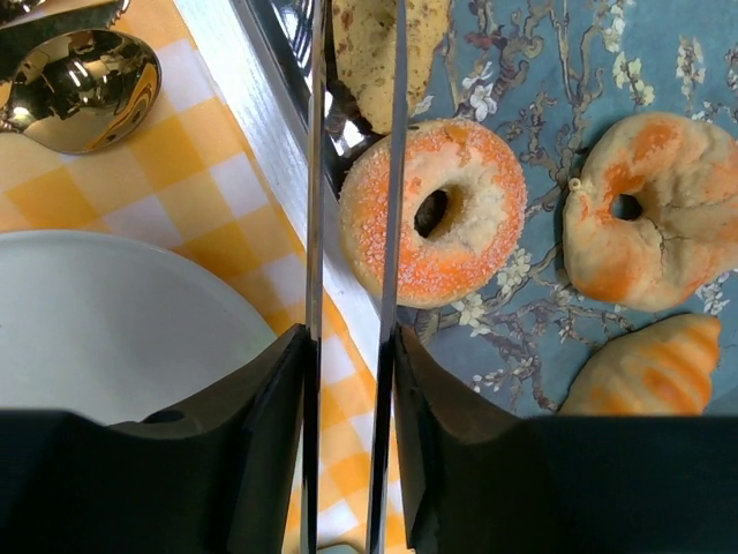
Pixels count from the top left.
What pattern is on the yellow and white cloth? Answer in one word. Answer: Checkered
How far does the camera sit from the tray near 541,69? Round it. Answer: 23 centimetres
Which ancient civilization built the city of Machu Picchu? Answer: The Inca civilization built Machu Picchu.
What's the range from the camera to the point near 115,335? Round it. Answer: 21 centimetres
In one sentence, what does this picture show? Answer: A gripper with two thin metal fingers is positioned over a ring-shaped bread, with more baked goods, a white plate and a shiny spoon nearby.
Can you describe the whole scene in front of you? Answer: Your gripper reaches over a table setting with several bread-like items resting on a blue floral surface to the right. On the left, a white plate and a shiny gold-toned spoon sit on a yellow and white cloth. A silvery metallic edge runs between the two areas.
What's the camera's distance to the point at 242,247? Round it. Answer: 22 centimetres
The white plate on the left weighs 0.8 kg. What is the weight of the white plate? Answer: 0.8 kg
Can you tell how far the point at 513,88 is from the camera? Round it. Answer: 23 centimetres
